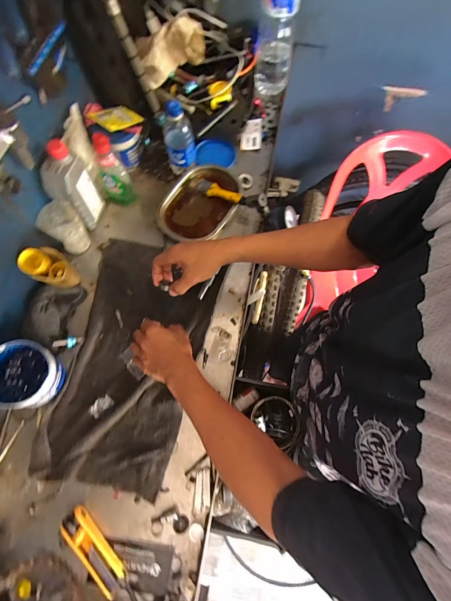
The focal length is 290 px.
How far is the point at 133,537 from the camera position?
18.92 inches

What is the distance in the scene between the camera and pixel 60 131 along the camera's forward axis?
56.6 centimetres

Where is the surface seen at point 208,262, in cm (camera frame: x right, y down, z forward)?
(-2.9, -6.4, 49.6)

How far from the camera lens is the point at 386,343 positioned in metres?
0.26

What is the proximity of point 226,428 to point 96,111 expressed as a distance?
69.0 cm

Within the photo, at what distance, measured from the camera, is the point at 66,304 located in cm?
59.8

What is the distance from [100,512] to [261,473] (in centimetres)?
33.4

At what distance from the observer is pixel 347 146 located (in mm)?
1190

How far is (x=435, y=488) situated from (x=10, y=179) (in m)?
0.58

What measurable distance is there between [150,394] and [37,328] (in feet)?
0.80

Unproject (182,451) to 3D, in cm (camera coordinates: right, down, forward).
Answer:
(-7.8, 27.6, 53.7)

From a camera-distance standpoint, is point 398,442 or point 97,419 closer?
point 398,442

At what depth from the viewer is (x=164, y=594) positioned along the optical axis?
0.45 metres

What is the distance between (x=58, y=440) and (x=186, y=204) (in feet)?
1.79

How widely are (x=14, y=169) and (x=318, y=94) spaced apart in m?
0.93

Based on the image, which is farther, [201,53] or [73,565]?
[201,53]

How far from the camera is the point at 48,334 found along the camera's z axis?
559 mm

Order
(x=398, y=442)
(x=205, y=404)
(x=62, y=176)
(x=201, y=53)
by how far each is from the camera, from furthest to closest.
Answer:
1. (x=201, y=53)
2. (x=62, y=176)
3. (x=205, y=404)
4. (x=398, y=442)

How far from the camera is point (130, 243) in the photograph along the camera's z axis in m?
0.66

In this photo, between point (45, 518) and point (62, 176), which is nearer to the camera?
point (45, 518)

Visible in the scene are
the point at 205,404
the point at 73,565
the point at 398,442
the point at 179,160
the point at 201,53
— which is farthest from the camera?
the point at 201,53

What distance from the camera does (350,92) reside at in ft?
3.12

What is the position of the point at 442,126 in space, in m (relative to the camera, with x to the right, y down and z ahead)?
(0.733, -0.590, 0.995)
